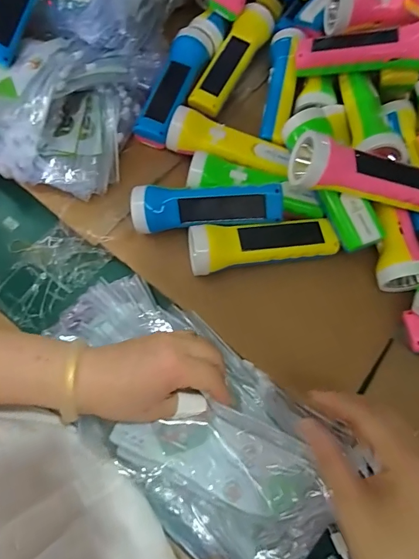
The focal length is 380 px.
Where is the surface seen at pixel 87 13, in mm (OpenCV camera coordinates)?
(-146, -317, 437)

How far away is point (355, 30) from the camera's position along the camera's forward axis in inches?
16.95

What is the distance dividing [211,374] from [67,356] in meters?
0.120

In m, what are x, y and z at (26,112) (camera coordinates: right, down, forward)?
(-0.210, -0.191, 0.423)

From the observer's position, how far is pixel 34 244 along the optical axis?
1.540ft

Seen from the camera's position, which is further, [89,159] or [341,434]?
[89,159]

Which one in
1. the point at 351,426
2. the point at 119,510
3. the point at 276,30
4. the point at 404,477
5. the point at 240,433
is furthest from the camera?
the point at 276,30

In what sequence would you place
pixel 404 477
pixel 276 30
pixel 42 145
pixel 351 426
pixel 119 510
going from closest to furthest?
pixel 404 477 < pixel 351 426 < pixel 119 510 < pixel 42 145 < pixel 276 30

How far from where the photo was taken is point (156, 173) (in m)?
0.473

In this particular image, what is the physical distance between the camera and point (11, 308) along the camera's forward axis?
0.451 m

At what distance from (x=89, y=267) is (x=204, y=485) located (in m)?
0.264

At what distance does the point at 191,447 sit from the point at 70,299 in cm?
21.8

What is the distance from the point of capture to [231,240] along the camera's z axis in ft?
1.321

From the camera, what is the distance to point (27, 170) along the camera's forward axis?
433 mm

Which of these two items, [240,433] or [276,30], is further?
[276,30]

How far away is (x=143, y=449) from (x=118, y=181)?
11.99 inches

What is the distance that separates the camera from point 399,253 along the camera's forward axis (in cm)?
39.0

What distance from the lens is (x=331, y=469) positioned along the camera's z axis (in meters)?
0.261

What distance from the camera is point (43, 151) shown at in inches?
17.11

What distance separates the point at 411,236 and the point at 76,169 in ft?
1.268

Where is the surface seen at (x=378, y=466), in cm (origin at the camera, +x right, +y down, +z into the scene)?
(10.5, 11.5, 24.4)

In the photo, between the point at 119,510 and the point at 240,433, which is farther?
the point at 240,433

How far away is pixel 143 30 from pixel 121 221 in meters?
0.239
